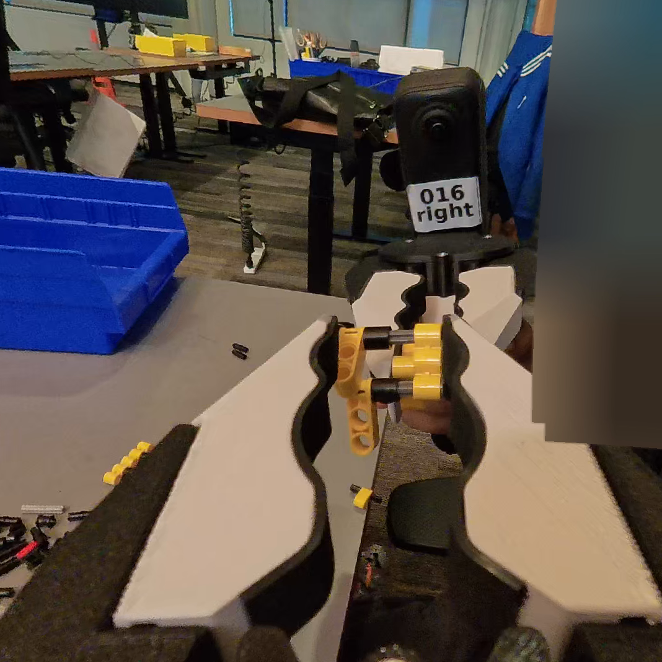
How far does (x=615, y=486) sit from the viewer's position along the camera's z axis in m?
0.073

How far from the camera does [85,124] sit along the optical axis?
3143mm

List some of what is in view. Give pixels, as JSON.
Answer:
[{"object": "small yellow assembly", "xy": [390, 372]}]

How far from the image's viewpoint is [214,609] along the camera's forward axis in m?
0.063

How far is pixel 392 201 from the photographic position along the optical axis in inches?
143.36

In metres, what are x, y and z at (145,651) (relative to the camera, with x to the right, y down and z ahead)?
(-0.021, 0.038, 0.059)

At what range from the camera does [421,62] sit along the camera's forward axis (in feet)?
7.717

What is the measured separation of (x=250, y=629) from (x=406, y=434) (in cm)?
150.1

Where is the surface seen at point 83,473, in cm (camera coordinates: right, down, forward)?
(-16.0, 9.8, 35.3)

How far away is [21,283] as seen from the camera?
1.431 feet

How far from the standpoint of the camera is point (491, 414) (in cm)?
9.2

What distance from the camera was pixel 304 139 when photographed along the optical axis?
1.654m

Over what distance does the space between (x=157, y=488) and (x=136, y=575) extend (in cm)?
1.6
